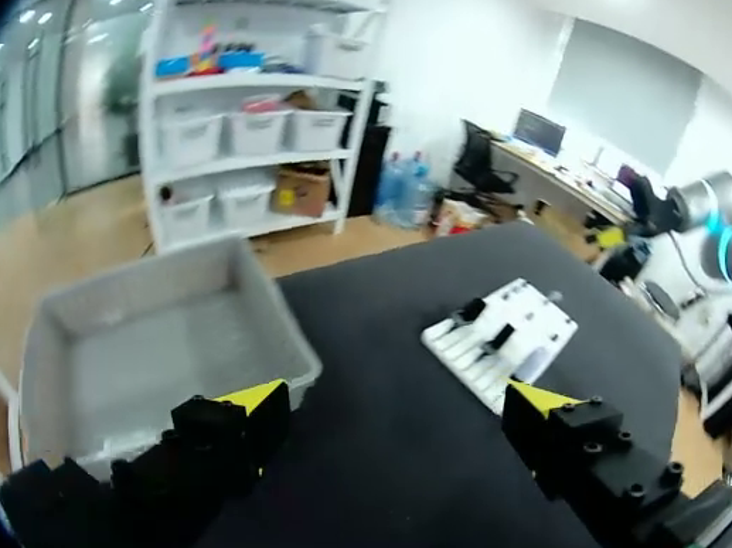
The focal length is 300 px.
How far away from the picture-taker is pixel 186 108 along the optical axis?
4.106 ft

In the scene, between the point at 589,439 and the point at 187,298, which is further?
the point at 187,298

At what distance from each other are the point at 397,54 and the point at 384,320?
2.180 m

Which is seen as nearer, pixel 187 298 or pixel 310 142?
pixel 187 298

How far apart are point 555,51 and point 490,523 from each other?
368.7 centimetres

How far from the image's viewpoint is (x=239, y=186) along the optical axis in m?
1.495

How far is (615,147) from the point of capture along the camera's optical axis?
74.21 inches

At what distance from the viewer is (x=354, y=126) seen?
1557 millimetres

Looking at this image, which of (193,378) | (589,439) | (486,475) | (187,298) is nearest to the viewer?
(589,439)

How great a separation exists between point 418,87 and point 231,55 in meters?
1.557

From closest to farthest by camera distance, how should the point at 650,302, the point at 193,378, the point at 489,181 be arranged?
the point at 193,378, the point at 650,302, the point at 489,181

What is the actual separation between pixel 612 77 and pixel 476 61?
141.5 centimetres

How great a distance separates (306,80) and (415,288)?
50.80 inches

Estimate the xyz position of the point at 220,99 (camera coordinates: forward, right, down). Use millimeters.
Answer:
(1370, -874, -1000)

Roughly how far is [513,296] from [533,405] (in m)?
0.471

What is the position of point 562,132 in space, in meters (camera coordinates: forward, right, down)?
(2.146, 1.831, -1.371)

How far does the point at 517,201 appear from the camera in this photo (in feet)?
9.259

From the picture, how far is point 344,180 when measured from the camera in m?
1.810

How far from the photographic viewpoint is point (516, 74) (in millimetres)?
2312

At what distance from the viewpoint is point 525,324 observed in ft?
1.469

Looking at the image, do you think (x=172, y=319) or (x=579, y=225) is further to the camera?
(x=579, y=225)

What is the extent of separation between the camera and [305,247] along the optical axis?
183.3 centimetres

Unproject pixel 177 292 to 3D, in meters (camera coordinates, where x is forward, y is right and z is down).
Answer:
(0.363, -0.269, 0.025)
